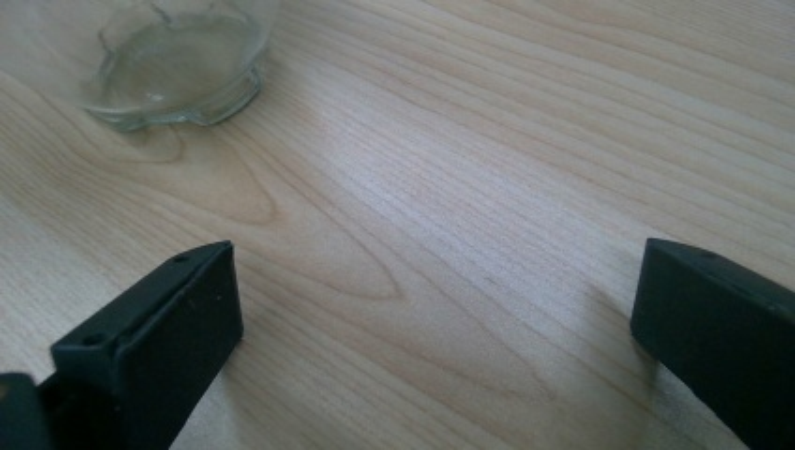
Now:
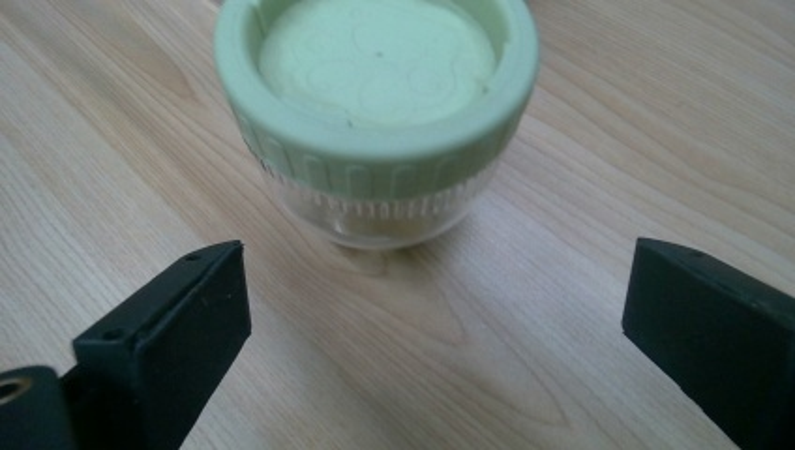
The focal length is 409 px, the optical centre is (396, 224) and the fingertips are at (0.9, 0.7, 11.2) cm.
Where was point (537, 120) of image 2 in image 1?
out of view
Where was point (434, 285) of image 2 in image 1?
[240, 163]
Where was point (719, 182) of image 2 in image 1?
[591, 23]
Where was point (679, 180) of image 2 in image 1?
[545, 26]
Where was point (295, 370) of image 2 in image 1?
[47, 279]
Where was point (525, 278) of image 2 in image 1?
[356, 142]
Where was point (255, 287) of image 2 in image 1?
[10, 192]
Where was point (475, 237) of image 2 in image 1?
[291, 104]
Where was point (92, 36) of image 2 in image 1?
out of view
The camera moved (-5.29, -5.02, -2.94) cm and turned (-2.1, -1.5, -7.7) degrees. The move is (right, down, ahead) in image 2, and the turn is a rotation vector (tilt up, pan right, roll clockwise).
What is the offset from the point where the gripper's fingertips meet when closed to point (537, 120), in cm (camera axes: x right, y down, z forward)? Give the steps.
Match in image 1: out of view, so can't triangulate
Depth by eye ≈ 18.2 cm
Right of the camera = (x - centre x) · depth / focal length = (537 - 396) · 18.2 / 409 = 6.3 cm
Down from the camera = (y - centre y) · depth / focal length = (120 - 224) · 18.2 / 409 = -4.6 cm
From the fingertips = (right, down, depth) - fingertips = (6.3, -4.6, 18.2) - (0.9, 0.7, 11.2) = (5.4, -5.3, 7.0) cm
Would the fingertips close on that exact spot? no
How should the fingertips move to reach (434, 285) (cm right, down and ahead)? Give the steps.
Match in image 1: (240, 163)
Lens distortion: small
With the camera's turn undone = (240, 163) rotated by (2.1, 1.5, 7.7) degrees = (262, 129)
Parallax in x = 262 - 434 = -172 px
Pixels from centre = 262 - 396 = -134 px
Depth = (focal length · move right - pixels from centre · move ahead) / parallax = (409 · (-5.29) - (-134) · (-2.94)) / (-172) = (-2163.61 - 393.96) / (-172) = -2557.57 / (-172) = 14.9 cm
Right of the camera = (x - centre x) · depth / focal length = (434 - 396) · 14.9 / 409 = 1.4 cm
Down from the camera = (y - centre y) · depth / focal length = (285 - 224) · 14.9 / 409 = 2.2 cm
From the fingertips = (right, down, depth) - fingertips = (1.4, 2.2, 14.9) - (0.9, 0.7, 11.2) = (0.5, 1.5, 3.7) cm
Would the fingertips close on that exact spot? no
